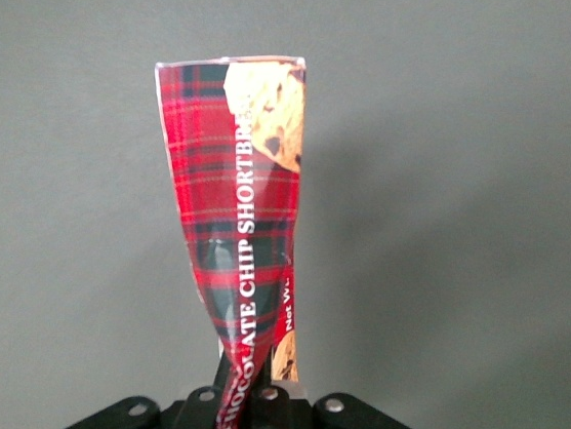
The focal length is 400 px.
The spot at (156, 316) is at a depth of 34.5 cm.
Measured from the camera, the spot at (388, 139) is 32.4 cm away.
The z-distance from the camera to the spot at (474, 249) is 34.0 cm.
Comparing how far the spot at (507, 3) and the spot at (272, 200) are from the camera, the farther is the spot at (507, 3).
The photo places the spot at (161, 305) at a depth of 34.3 cm.
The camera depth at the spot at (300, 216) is 33.2 cm.
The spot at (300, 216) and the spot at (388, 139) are 9.3 cm apart.
